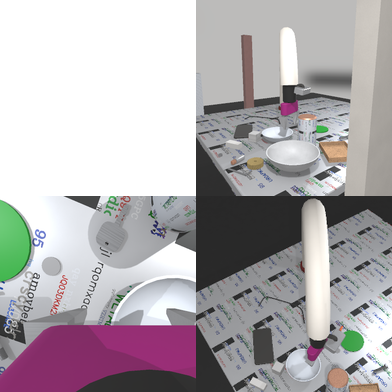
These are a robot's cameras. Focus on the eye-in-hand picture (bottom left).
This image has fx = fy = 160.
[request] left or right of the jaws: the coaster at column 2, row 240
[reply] Left
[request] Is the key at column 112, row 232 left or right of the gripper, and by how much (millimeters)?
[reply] 14 millimeters left
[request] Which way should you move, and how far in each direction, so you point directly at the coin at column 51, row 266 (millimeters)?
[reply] 83 millimeters left / 36 millimeters up
